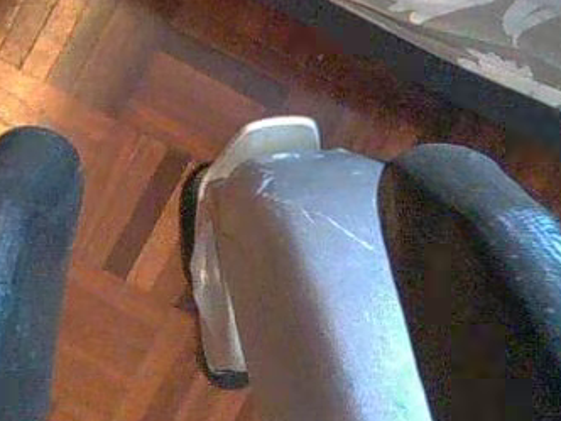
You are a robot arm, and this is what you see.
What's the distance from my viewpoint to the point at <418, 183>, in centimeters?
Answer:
9.5 centimeters
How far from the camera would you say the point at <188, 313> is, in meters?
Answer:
0.636 meters
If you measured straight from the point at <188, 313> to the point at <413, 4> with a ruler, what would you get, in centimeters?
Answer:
36.9 centimeters
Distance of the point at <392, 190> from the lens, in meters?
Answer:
0.104 meters
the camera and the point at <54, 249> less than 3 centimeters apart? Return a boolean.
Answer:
false
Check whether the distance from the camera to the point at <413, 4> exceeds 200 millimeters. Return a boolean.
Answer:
true
